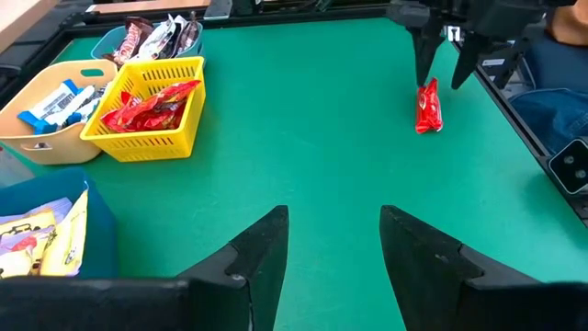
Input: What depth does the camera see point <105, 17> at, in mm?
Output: 620 mm
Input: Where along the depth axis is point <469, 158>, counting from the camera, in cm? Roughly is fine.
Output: 34 cm
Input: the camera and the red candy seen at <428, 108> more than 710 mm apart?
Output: no
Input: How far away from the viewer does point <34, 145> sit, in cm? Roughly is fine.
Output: 33 cm
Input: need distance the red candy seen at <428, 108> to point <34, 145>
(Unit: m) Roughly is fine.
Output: 0.47 m
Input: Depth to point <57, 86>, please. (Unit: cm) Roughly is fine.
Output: 42 cm
